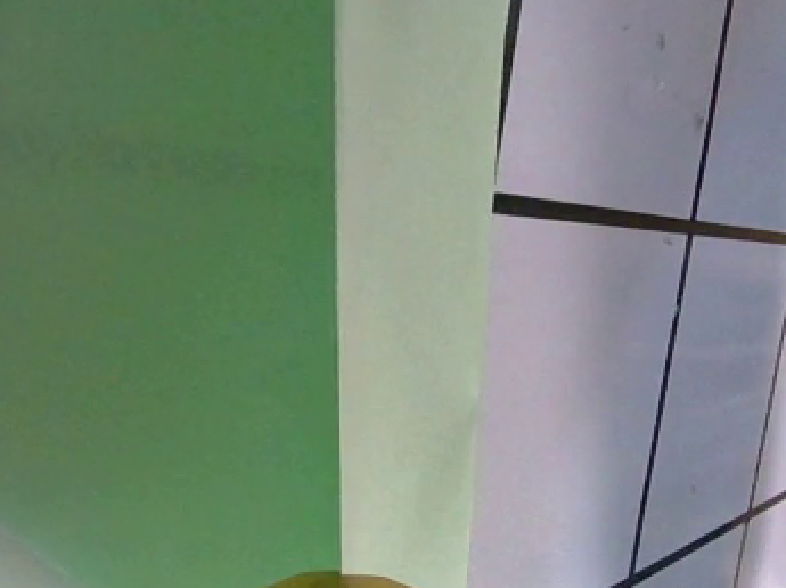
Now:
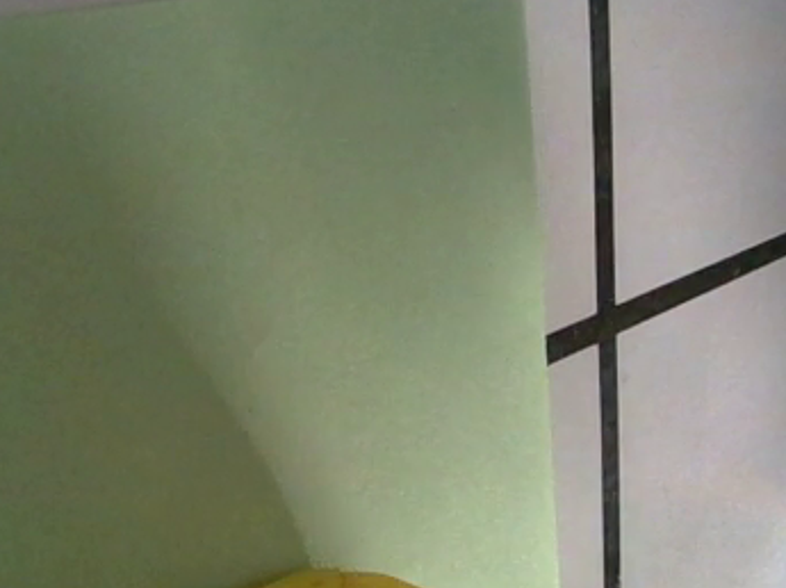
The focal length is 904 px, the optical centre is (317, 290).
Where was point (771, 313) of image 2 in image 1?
[583, 264]
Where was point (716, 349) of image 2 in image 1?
[544, 270]
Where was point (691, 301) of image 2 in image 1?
[533, 223]
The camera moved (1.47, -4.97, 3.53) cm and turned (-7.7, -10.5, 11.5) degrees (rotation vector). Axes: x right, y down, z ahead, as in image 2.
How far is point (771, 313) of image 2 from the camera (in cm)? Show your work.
Match in image 1: (583, 264)
Lens distortion: small
With the camera's turn undone = (583, 264) rotated by (7.7, 10.5, -11.5) degrees = (757, 59)
Parallax in y = 59 - 313 = -254 px
Pixels from centre = 59 - 290 = -231 px
Depth = (focal length * move down - pixels from centre * move ahead) / parallax = (904 * (-4.97) - (-231) * 3.53) / (-254) = (-4492.88 - (-815.43)) / (-254) = -3677.45 / (-254) = 14.5 cm
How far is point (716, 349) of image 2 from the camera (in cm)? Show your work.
Match in image 1: (544, 270)
Lens distortion: small
With the camera's turn undone = (544, 270) rotated by (7.7, 10.5, -11.5) degrees = (713, 76)
Parallax in y = 76 - 349 = -273 px
Pixels from centre = 76 - 290 = -214 px
Depth = (focal length * move down - pixels from centre * move ahead) / parallax = (904 * (-4.97) - (-214) * 3.53) / (-273) = (-4492.88 - (-755.42)) / (-273) = -3737.46 / (-273) = 13.7 cm
